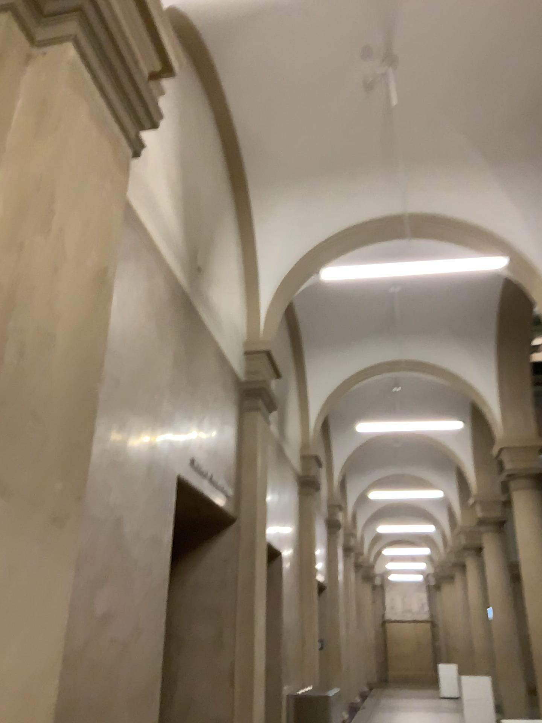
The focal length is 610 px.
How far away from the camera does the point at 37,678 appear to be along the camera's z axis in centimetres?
198

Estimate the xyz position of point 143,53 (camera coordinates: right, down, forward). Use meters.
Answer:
(-0.68, -1.63, 3.24)

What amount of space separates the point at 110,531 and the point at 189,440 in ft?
4.51

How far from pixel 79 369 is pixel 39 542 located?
67cm

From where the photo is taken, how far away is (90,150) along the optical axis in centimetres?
265

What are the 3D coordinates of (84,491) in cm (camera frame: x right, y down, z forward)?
(-88, 62, 284)

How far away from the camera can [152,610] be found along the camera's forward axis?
154 inches

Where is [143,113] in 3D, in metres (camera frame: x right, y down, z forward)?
(-0.67, -1.28, 3.16)

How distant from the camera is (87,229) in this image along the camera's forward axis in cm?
256

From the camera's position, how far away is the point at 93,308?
2541 mm

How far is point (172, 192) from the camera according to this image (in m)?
4.67

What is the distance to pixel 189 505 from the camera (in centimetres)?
472

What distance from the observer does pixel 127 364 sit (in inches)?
146

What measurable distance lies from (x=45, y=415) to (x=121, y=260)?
6.09ft

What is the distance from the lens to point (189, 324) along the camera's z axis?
495 centimetres

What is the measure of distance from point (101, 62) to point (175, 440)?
8.32 feet
